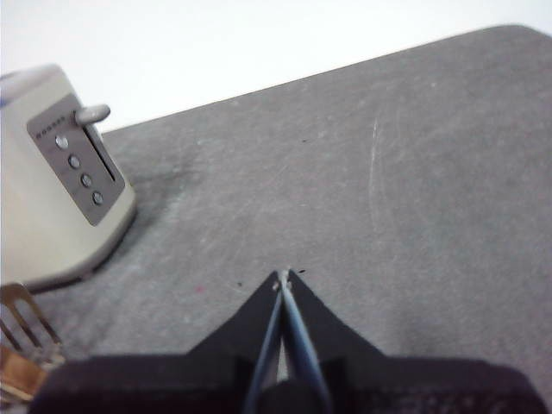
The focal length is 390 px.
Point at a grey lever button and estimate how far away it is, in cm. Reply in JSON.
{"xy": [93, 113], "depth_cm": 37.2}
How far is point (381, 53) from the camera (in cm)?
71.3
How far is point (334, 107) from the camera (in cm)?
57.7
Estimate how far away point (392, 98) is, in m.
0.542
